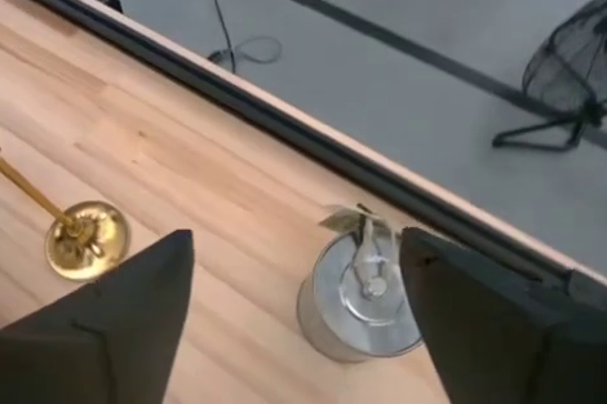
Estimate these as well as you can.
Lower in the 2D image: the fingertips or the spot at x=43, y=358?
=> the spot at x=43, y=358
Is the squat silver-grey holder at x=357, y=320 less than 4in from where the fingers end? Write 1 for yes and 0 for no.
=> 0
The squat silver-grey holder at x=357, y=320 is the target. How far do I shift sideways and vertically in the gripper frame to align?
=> right 1.8in, down 4.4in
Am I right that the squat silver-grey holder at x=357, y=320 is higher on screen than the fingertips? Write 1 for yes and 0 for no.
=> 0
